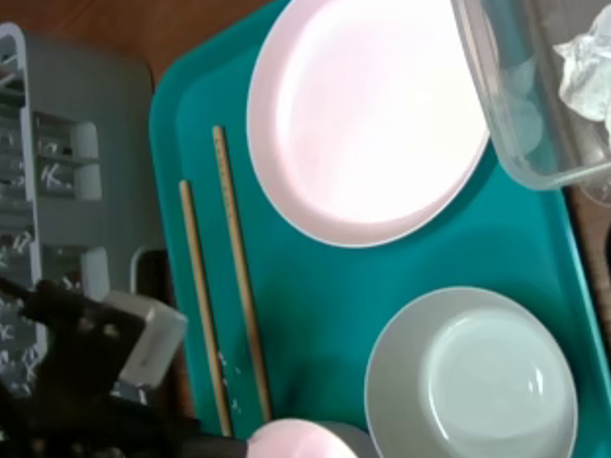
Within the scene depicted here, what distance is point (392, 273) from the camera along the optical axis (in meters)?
0.398

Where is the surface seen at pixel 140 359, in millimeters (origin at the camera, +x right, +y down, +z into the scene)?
(-78, 63, 325)

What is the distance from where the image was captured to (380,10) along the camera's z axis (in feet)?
1.361

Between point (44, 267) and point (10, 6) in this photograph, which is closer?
point (44, 267)

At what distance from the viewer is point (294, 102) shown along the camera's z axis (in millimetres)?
452

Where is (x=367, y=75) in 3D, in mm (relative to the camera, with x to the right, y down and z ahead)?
(41, -100, 419)

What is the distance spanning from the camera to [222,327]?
0.490 metres

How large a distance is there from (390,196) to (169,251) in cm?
20.1

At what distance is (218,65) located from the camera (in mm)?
512

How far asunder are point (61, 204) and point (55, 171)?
0.083 feet

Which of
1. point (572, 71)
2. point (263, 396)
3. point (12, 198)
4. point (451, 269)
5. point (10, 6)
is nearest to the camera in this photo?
point (572, 71)

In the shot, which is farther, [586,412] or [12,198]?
[12,198]

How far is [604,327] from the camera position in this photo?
0.309 meters

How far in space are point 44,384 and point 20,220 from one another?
0.346 metres

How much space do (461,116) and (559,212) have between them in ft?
0.277

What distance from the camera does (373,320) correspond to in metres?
0.404

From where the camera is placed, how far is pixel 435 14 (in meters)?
0.387

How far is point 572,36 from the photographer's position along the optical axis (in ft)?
1.083

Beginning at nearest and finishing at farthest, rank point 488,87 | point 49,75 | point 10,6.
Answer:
1. point 488,87
2. point 49,75
3. point 10,6

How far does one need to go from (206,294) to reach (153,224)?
0.251 feet

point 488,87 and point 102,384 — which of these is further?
point 102,384

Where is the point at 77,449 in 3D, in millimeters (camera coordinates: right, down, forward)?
(-102, 101, 310)

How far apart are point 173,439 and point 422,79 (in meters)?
0.248
